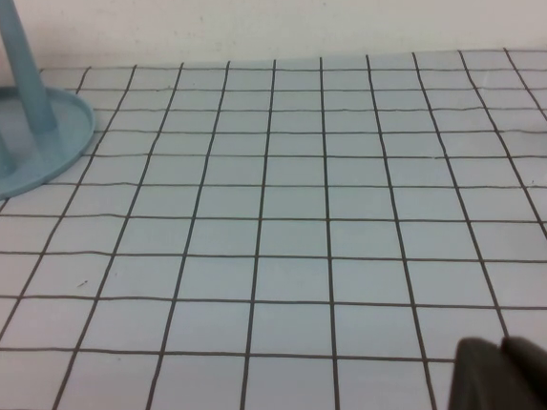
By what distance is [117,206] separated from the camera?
38.0cm

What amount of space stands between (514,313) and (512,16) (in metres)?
0.334

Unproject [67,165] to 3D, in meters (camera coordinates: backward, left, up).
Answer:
(-0.409, 0.147, 0.028)

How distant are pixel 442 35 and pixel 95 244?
1.227 ft

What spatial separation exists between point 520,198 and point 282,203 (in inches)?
6.16

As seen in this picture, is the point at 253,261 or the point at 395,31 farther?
the point at 395,31

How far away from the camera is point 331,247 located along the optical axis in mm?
350

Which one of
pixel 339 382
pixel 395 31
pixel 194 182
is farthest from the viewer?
pixel 395 31

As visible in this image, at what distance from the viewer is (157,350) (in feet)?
0.958

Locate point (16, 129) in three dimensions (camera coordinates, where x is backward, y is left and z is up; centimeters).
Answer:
(-44.4, 19.7, 5.8)

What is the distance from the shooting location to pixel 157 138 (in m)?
0.442

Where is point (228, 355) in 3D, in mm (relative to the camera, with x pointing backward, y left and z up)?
(-290, 23, -76)

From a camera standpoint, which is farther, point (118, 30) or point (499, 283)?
point (118, 30)

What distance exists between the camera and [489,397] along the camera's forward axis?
0.089 m

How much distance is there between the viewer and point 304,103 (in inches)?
19.00

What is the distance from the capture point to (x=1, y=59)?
51.6cm

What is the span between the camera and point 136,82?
0.509 metres

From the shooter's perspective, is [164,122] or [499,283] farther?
[164,122]

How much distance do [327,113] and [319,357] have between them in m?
0.235

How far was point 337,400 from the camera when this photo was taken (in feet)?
0.889

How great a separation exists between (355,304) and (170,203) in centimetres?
14.3

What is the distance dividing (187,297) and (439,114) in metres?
0.264

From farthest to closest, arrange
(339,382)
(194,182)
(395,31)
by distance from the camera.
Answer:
(395,31) → (194,182) → (339,382)
